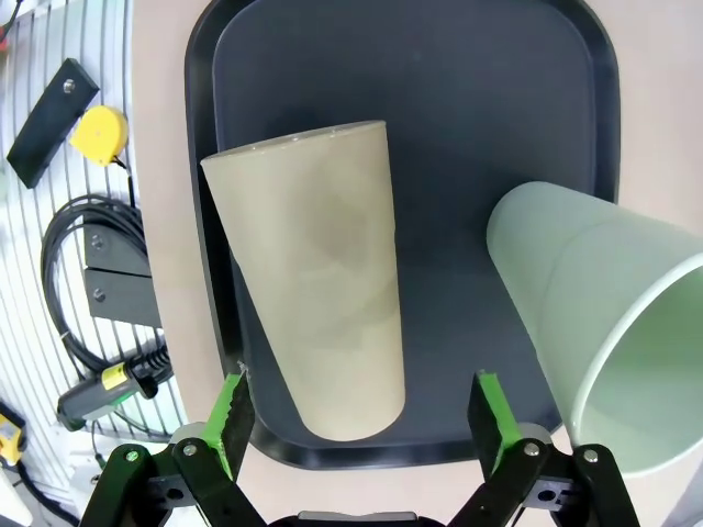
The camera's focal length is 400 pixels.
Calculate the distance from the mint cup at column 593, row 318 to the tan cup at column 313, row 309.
Looks like 11.1 centimeters.
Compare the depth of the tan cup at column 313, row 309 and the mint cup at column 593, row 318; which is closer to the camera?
Pretty sure it's the mint cup.
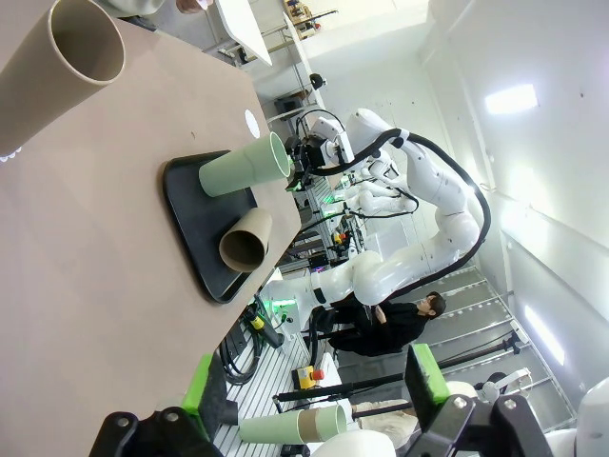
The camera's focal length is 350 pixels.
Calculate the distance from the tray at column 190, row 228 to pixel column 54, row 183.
Looks like 26.8 centimeters.
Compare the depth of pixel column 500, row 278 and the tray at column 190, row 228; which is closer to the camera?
Pretty sure it's the tray at column 190, row 228.
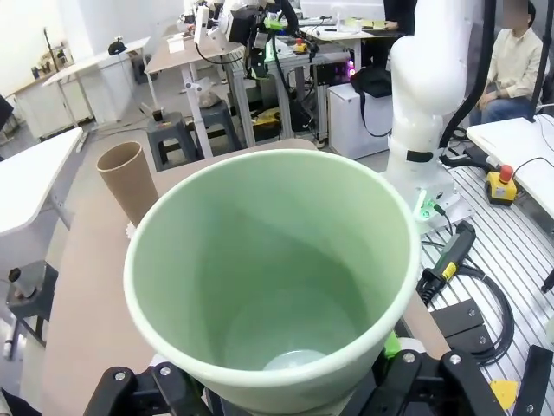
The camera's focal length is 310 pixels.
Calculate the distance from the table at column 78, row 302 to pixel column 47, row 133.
Looks like 396.9 centimeters.
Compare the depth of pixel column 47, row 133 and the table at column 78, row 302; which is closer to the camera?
Pretty sure it's the table at column 78, row 302.
